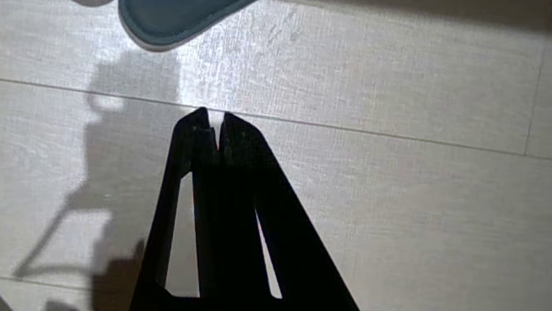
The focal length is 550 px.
**Question:** Is the distance from the camera to the spot at x=147, y=5 greater than the distance to the spot at x=483, y=183?
**Answer:** No

**Question:** Guess how far the spot at x=445, y=128 is from the lens. Give it in metres.
**Answer:** It's about 0.590 meters away.

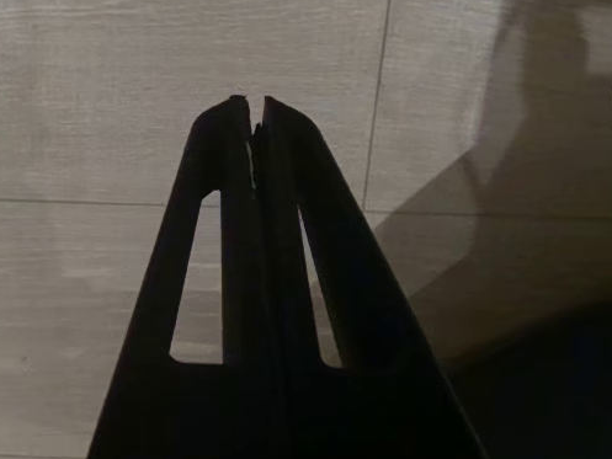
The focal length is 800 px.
**Question:** Guess how far the spot at x=31, y=150 is from the lens. Give it in metres.
**Answer:** It's about 0.441 meters away.

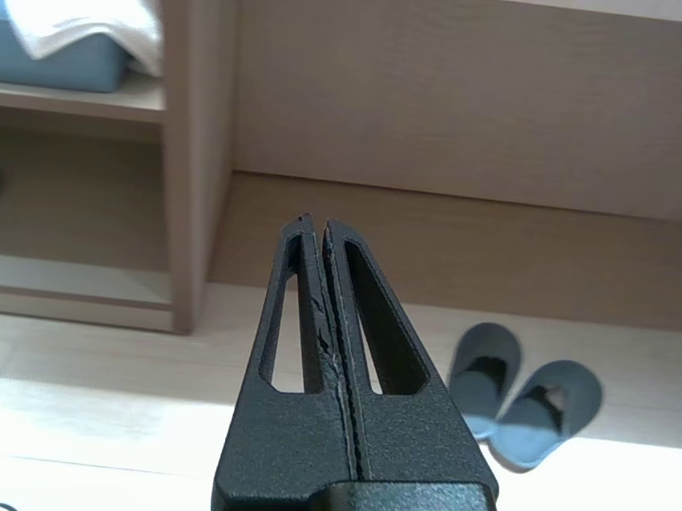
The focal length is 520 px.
**Question:** Guess how far the spot at x=22, y=215 is from the lens. Give it in metres.
**Answer:** It's about 0.934 meters away.

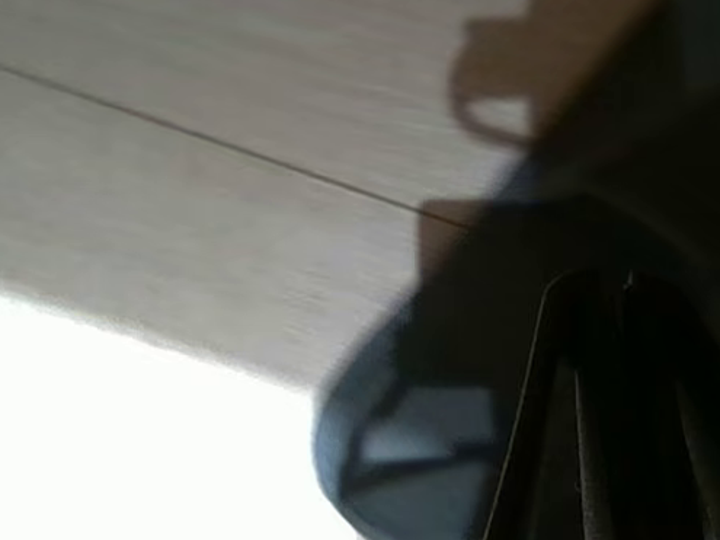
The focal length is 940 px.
**Question:** Guess how far the spot at x=236, y=336 is from the lens. Give it in metres.
**Answer:** It's about 0.345 meters away.

